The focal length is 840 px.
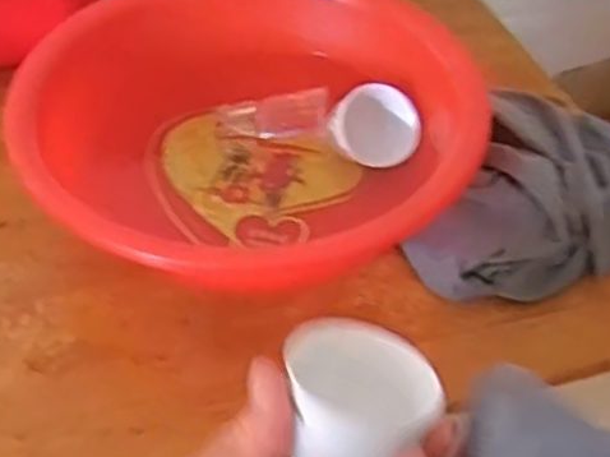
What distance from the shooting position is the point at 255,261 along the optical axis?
16.76 inches

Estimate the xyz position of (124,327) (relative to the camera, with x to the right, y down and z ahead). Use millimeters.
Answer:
(-101, 55, 472)

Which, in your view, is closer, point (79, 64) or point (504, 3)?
point (79, 64)

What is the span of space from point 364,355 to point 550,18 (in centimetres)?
97.9

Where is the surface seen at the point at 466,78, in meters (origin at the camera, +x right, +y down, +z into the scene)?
(0.095, -0.088, 0.493)

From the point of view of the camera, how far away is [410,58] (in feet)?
1.793

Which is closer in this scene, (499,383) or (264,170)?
(499,383)

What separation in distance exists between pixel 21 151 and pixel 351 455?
27.6cm

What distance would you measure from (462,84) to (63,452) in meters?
0.299

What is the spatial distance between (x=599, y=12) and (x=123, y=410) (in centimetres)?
98.3

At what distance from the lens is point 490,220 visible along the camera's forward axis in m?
0.485

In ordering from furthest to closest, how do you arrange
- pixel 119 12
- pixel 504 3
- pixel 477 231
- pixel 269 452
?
pixel 504 3 > pixel 119 12 > pixel 477 231 > pixel 269 452

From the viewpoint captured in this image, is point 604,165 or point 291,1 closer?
point 604,165

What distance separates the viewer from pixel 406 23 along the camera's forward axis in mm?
544

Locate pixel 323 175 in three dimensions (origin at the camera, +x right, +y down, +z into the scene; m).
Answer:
(0.012, -0.034, 0.535)

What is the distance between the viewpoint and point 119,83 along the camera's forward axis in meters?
0.542

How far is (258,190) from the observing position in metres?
0.527

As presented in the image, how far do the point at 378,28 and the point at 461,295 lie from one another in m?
0.191

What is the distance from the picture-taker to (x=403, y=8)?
54.4 centimetres

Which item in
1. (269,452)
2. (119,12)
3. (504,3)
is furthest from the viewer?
(504,3)

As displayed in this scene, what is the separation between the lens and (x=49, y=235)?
52.5 cm

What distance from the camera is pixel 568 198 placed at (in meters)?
0.501

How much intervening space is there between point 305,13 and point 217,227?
0.532ft
